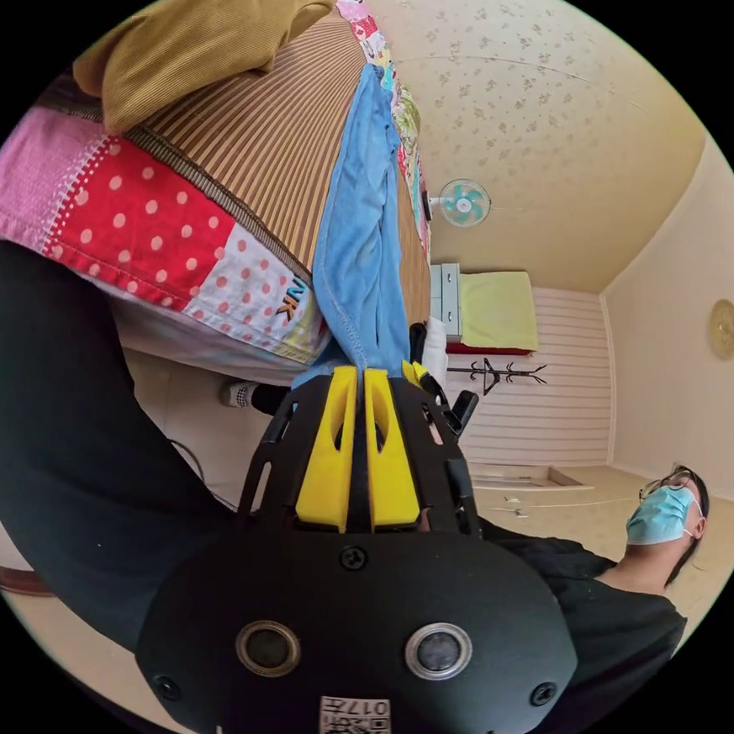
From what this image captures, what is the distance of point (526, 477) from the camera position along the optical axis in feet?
9.048

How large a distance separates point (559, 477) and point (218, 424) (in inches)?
142.09

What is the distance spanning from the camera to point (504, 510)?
1.519 metres

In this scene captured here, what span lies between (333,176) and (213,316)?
323 mm

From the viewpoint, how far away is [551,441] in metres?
2.689

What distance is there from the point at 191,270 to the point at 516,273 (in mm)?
3657

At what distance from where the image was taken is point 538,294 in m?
2.979

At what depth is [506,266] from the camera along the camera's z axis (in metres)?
2.791

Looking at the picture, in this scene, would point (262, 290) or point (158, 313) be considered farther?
point (262, 290)

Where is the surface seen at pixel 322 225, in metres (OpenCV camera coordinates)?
(-0.067, -0.216, 0.324)

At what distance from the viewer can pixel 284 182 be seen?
0.233 metres

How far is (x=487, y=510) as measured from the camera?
1.554m

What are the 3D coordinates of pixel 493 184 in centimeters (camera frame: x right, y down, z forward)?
(115.5, -168.2, 162.4)

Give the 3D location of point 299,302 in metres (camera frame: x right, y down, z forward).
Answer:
(-0.088, -0.086, 0.299)

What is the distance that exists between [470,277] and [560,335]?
5.333 feet

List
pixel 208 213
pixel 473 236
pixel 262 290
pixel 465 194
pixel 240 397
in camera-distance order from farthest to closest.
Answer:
pixel 473 236, pixel 465 194, pixel 240 397, pixel 262 290, pixel 208 213

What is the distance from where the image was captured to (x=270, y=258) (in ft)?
0.772

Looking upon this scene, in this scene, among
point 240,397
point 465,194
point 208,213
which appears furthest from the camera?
point 465,194

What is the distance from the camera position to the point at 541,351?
288.6 centimetres

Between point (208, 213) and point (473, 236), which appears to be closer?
point (208, 213)

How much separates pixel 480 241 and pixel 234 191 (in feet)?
9.973

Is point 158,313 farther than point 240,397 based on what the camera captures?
No

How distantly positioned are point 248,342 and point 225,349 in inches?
2.04
